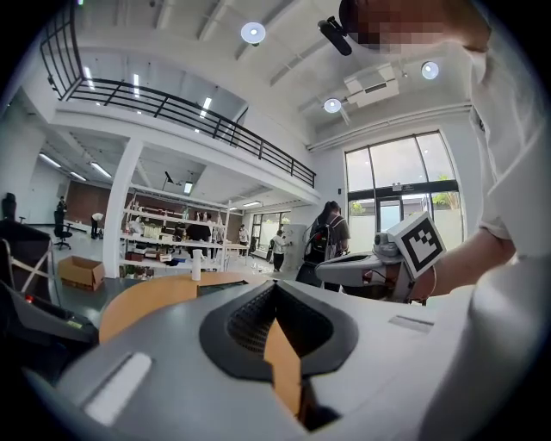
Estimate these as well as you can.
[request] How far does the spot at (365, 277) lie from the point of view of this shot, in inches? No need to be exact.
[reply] Estimated at 6 in.
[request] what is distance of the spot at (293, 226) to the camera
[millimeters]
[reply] Looks like 4786 mm.
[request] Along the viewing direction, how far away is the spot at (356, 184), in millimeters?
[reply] 3820 mm or so.
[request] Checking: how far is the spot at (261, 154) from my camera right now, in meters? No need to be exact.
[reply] 3.13 m from the camera.
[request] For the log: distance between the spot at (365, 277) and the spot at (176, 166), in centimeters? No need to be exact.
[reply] Around 388 cm, point to point.
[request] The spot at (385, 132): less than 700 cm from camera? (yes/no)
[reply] yes
